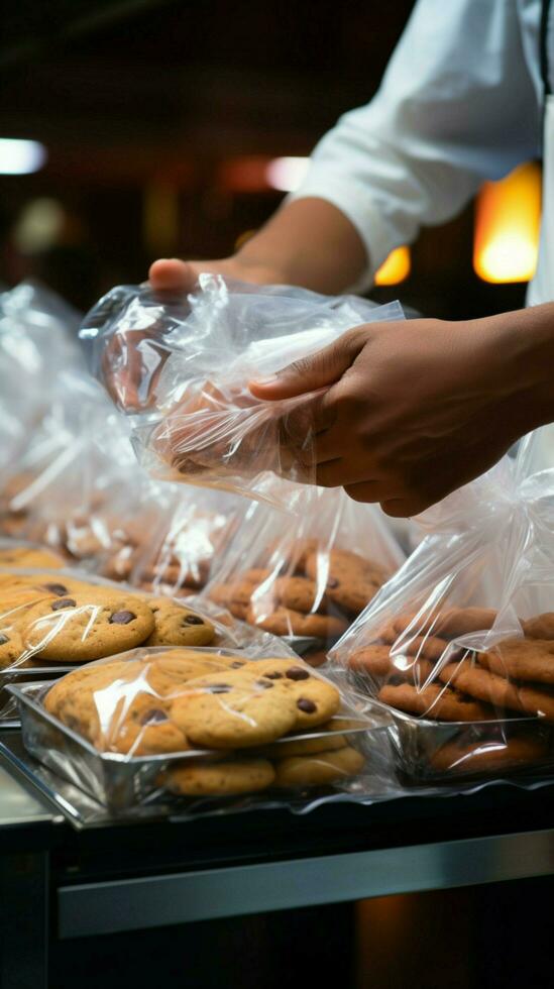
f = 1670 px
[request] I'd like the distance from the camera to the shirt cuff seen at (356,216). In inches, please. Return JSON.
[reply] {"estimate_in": 59}
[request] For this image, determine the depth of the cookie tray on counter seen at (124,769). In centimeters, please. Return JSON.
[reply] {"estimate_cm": 80}
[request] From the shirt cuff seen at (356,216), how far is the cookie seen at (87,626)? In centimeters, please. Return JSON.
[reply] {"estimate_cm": 62}
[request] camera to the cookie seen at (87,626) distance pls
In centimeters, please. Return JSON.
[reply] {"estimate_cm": 100}
